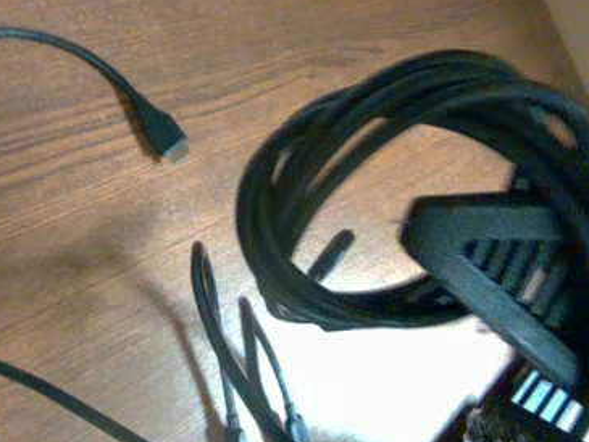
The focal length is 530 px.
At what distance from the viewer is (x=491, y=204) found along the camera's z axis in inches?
5.41

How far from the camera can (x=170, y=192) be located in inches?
13.19

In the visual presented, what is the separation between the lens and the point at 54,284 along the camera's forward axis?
278mm

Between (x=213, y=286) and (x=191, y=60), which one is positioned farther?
(x=191, y=60)

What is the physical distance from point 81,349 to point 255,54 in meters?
0.254

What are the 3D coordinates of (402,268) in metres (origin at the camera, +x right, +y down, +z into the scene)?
(0.089, 0.040, 0.449)

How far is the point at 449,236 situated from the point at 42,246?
0.230m

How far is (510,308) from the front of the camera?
13.7cm

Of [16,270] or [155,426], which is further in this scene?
[155,426]

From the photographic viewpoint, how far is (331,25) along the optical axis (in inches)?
18.51

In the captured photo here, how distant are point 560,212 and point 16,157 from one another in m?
0.268

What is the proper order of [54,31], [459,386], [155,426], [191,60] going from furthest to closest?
[459,386], [191,60], [54,31], [155,426]

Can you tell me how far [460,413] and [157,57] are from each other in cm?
37.2

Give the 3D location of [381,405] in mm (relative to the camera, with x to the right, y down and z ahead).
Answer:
(65, 139, 399)

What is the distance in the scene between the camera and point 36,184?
28.5 cm

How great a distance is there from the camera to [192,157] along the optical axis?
1.154 feet

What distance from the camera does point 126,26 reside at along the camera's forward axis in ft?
1.133

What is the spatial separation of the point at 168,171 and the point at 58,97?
0.080 meters

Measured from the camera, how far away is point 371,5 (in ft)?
1.676

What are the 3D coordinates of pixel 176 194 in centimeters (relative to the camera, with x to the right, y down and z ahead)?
(-7.8, -1.7, 33.8)

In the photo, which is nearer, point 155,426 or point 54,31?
point 155,426

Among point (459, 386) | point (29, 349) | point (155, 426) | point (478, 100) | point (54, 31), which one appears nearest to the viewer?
point (478, 100)

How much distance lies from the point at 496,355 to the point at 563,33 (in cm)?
48.1
